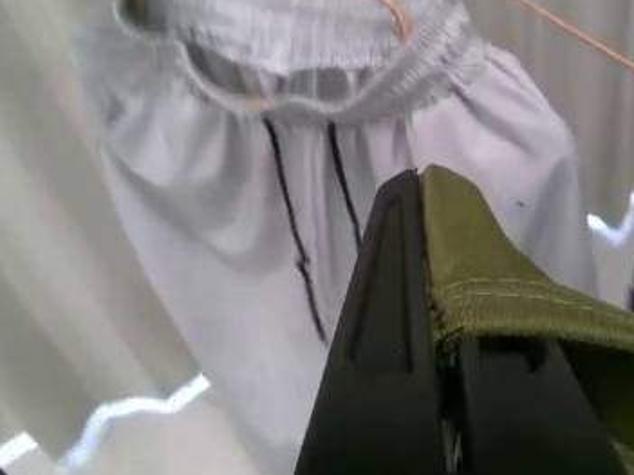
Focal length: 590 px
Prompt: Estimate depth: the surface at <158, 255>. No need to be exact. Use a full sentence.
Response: Along the camera's viewing axis, the surface at <158, 255> is 24 inches out.

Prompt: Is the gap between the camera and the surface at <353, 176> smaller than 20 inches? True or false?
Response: True.

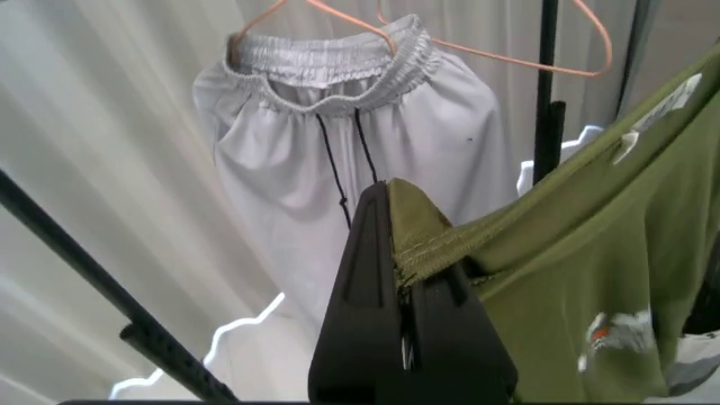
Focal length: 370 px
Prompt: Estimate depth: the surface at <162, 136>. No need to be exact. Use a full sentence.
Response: Along the camera's viewing axis, the surface at <162, 136> is 37 inches out.

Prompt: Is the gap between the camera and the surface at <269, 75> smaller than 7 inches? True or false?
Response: False.

